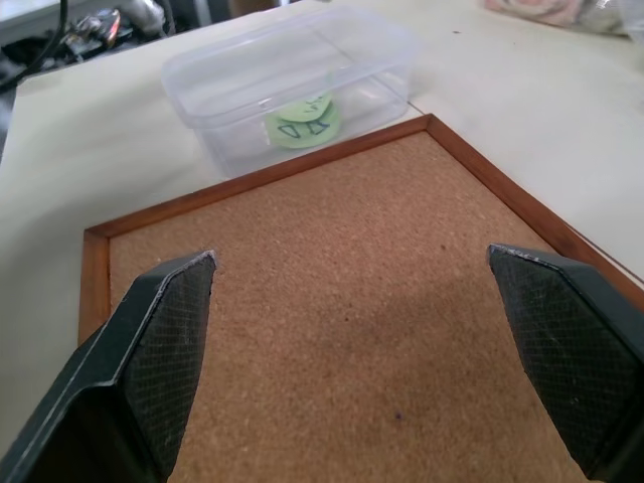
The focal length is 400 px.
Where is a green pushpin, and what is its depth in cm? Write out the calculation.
Location: (292, 135)
Opposite edges: (268, 134), (340, 121)
Size in pixels = √((340 - 268)² + (134 - 121)²) = 73 px
Actual size ≈ 6.8 cm
Depth = focal length × actual size / size in pixels = 400 × 6.8 / 73 = 37.3 cm
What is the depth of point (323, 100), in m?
0.392
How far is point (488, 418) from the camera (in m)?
0.174
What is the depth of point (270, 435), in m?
0.181
